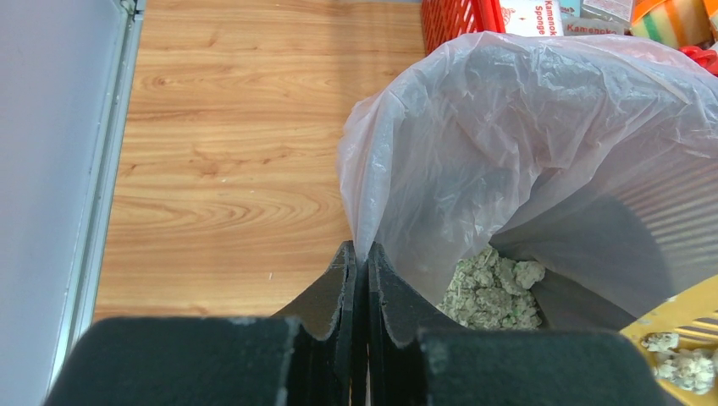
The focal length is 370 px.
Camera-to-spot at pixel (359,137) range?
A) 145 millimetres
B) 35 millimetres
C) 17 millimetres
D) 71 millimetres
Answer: A
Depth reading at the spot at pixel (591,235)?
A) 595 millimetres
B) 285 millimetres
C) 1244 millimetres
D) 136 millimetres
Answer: B
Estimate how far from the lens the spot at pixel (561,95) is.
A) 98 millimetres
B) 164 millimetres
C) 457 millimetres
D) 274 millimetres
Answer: B
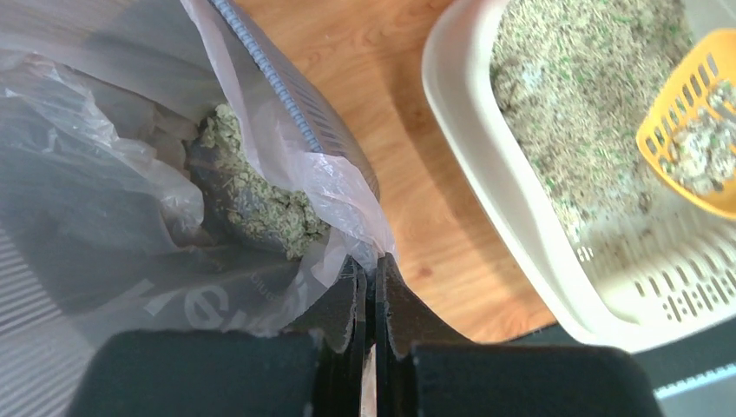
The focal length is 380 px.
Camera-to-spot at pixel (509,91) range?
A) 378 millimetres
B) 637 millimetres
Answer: A
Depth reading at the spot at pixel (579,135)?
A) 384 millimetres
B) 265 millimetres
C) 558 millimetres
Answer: A
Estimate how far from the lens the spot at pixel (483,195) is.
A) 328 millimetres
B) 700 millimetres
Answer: A
